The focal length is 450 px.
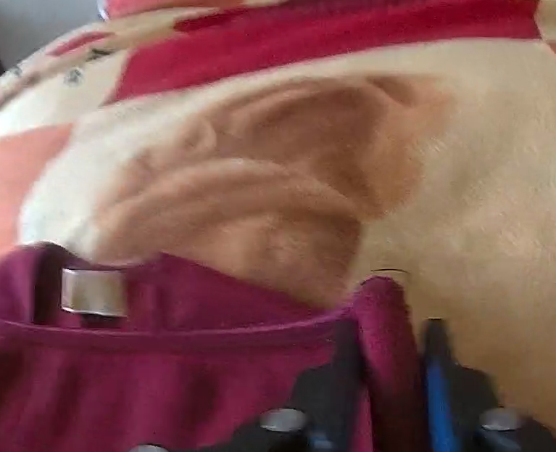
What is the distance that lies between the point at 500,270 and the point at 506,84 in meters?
0.10

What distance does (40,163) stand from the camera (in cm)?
29.2

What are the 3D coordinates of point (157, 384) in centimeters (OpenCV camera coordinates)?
(-4.6, 5.6, 15.1)

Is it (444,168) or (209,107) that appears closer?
(444,168)

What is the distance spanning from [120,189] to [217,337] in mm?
110

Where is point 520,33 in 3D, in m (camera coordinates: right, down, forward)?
(0.143, -0.120, 0.227)

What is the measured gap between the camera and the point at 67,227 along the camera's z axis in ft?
0.75

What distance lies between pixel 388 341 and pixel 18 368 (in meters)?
0.17

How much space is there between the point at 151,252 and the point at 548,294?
0.15 m

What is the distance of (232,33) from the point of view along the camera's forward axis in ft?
1.01

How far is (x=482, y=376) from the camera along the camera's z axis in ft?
0.28

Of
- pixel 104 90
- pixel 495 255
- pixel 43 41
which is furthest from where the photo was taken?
pixel 43 41

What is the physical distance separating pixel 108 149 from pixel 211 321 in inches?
6.27

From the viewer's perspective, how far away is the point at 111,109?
0.30m

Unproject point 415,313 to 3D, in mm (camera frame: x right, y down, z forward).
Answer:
(44, 29, 138)

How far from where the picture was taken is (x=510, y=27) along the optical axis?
23.2 centimetres

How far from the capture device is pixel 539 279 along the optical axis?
0.443 ft

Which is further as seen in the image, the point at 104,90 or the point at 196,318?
the point at 104,90

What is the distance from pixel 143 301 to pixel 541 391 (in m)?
0.15

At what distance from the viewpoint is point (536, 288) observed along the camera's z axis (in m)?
0.13

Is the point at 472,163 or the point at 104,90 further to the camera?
the point at 104,90

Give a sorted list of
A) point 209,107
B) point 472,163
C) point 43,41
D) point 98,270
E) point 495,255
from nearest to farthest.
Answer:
point 495,255, point 472,163, point 98,270, point 209,107, point 43,41

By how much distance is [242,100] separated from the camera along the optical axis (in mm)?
236
